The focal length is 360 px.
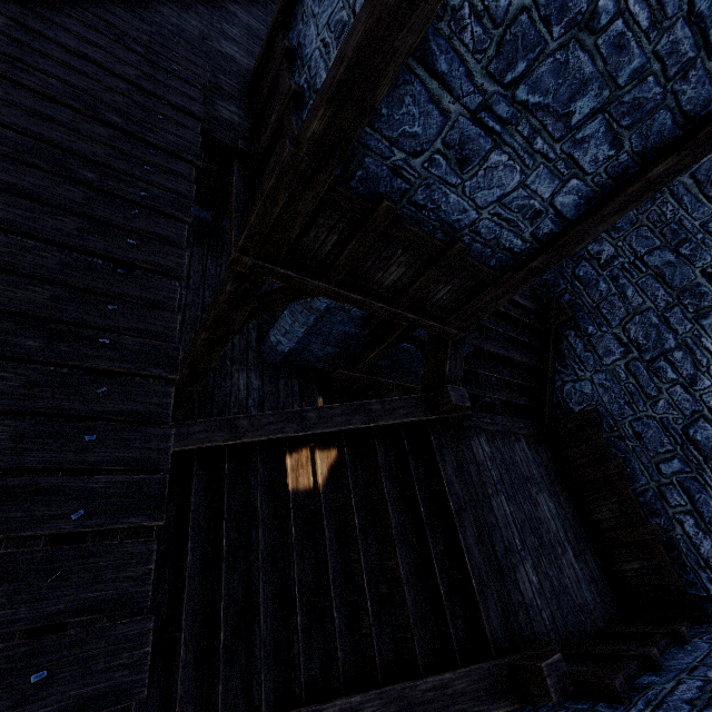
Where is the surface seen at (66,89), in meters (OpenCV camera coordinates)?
(-2.30, -2.12, 2.83)

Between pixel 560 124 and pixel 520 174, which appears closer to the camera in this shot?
pixel 560 124

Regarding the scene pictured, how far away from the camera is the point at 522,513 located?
5406 mm

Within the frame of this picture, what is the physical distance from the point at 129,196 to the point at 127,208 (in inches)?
5.4

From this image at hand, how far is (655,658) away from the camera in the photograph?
3715mm

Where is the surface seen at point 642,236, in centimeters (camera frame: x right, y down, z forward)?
(524, -219, 651)

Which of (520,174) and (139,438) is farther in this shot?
(520,174)

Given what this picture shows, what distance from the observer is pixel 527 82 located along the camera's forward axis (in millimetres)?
2650

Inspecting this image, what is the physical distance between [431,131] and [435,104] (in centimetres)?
20

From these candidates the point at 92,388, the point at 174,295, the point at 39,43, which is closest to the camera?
the point at 92,388

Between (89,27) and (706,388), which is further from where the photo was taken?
(706,388)

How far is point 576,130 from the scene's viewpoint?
303 centimetres

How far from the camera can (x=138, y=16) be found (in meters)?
4.45

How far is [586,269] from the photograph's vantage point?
23.6 ft

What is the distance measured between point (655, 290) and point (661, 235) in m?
1.02

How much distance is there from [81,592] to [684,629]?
6.36m

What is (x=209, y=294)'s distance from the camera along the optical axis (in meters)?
7.88

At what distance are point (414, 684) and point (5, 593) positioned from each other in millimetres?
3642

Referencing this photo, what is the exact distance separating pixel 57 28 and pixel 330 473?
525 cm

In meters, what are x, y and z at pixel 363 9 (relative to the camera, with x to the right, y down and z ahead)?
(0.04, -2.13, 2.18)

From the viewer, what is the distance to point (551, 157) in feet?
10.5

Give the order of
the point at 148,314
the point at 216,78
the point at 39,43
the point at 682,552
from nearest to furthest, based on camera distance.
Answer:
the point at 148,314 → the point at 39,43 → the point at 216,78 → the point at 682,552

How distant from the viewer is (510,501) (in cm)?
539
